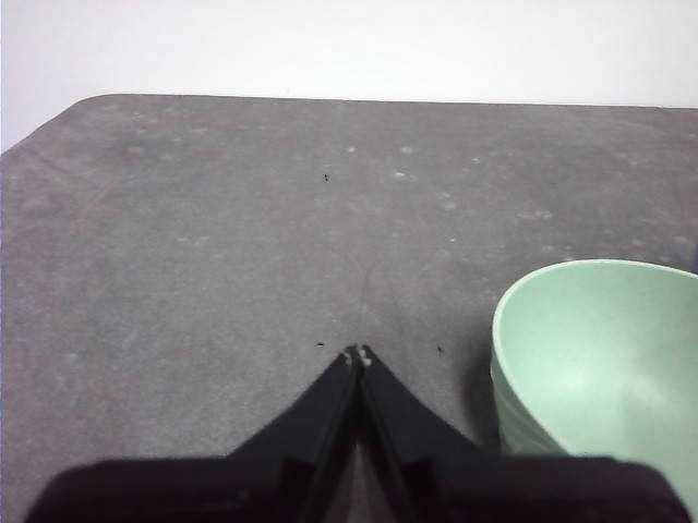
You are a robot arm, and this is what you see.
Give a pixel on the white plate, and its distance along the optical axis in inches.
I don't see any white plate in this image.
Find a green bowl and give the pixel.
x=600, y=365
Report the depth value at the spot at x=281, y=95. Tell me briefly.
Close to 29.5 inches.
Measure the straight-line distance from the spot at x=115, y=38 to the spot at x=356, y=117. Tell me briefly.
Around 13.9 inches.
